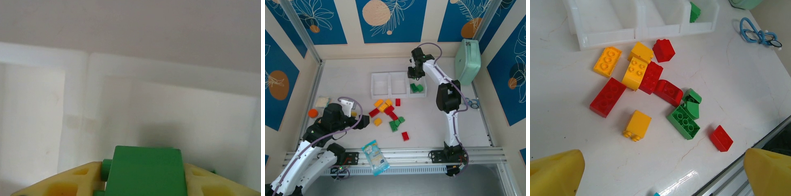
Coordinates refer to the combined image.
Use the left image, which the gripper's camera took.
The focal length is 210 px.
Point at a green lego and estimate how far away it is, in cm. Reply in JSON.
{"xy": [143, 187], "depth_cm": 7.4}
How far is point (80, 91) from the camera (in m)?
0.100
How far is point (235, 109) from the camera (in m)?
0.162
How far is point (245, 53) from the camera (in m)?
0.159
